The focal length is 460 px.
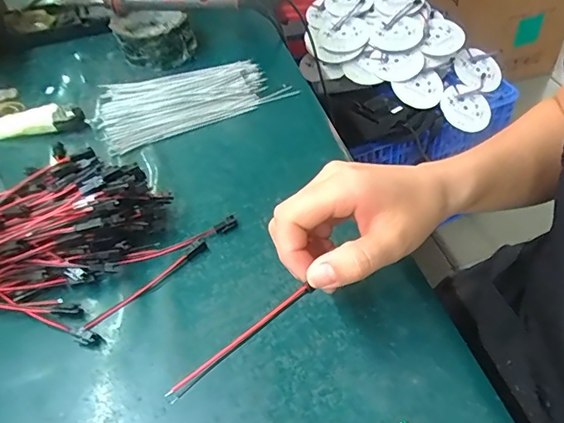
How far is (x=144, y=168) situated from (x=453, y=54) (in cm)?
82.6

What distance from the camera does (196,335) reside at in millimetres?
321

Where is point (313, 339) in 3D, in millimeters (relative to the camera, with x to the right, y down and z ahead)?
(22, 86, 306)

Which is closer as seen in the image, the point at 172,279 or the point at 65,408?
the point at 65,408

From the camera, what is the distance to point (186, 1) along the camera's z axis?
54.2cm

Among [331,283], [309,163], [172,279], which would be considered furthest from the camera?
[309,163]

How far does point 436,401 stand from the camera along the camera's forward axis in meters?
0.27

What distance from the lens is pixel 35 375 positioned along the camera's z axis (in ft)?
1.05

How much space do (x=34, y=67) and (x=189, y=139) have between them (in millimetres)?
234

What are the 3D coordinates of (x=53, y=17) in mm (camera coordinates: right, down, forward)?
(-279, -239, 632)

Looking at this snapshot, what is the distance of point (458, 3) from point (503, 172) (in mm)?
1395

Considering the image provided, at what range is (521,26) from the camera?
4.873ft

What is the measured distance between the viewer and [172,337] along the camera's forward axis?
322 millimetres

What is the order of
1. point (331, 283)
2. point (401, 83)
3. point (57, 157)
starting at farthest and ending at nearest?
point (401, 83) → point (57, 157) → point (331, 283)

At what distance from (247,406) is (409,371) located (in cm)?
10.3

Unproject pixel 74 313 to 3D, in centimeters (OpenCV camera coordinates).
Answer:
(-14.3, 7.2, 34.3)

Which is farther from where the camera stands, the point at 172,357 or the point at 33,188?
the point at 33,188

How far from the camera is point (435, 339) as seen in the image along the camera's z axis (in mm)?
292

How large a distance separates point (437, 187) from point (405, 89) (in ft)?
2.52

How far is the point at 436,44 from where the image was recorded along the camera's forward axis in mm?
1020

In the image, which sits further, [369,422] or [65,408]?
[65,408]

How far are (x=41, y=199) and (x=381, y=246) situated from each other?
10.18 inches

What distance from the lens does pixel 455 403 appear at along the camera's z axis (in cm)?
26.2
